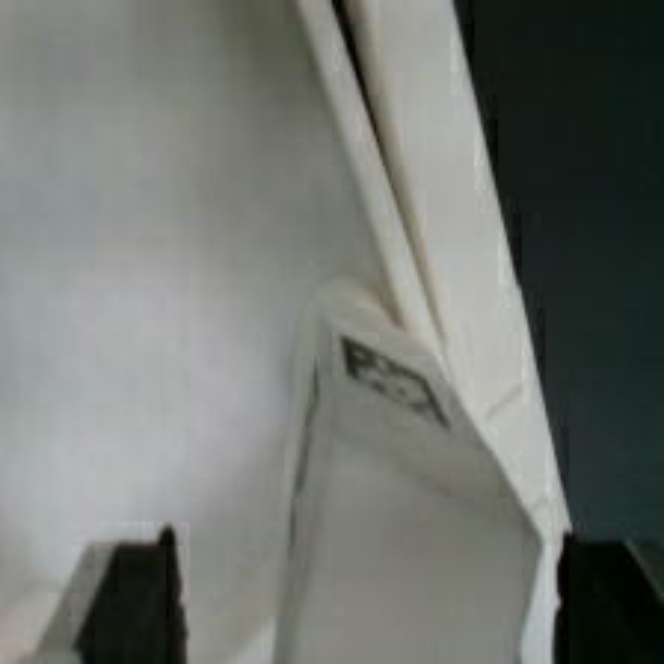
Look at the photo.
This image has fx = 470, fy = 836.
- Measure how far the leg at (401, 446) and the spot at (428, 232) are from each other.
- 5.8 cm.
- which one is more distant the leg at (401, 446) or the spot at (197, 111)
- The spot at (197, 111).
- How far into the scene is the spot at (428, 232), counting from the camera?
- 12.1 cm.
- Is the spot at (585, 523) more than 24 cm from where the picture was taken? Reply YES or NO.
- NO.
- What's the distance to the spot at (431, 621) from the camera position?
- 6.6 cm.
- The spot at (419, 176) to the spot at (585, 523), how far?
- 10.1 cm.
